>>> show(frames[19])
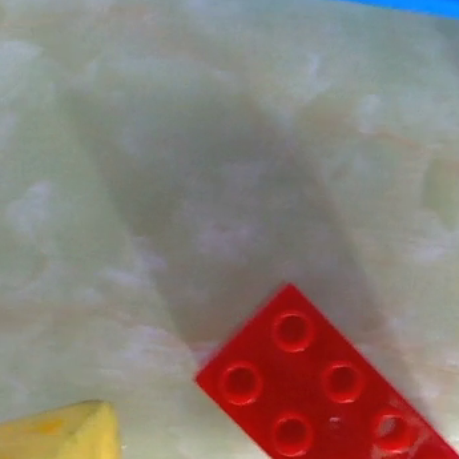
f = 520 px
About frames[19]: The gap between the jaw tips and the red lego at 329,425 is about 0.03 metres.
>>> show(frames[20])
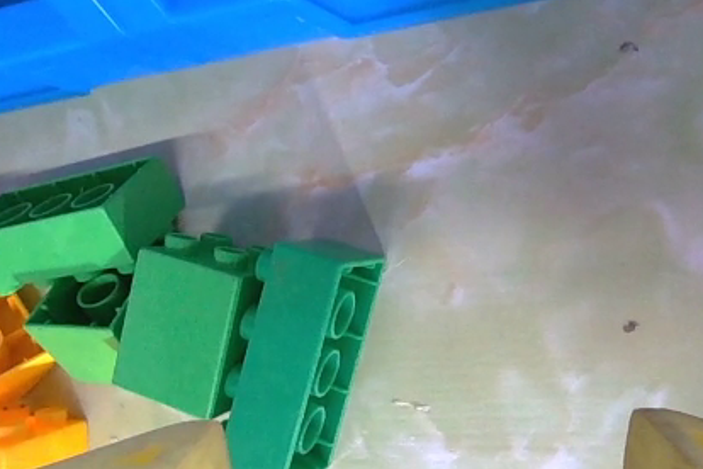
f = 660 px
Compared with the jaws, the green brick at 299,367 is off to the left.
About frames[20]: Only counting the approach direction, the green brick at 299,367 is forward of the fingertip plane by 0.06 metres.
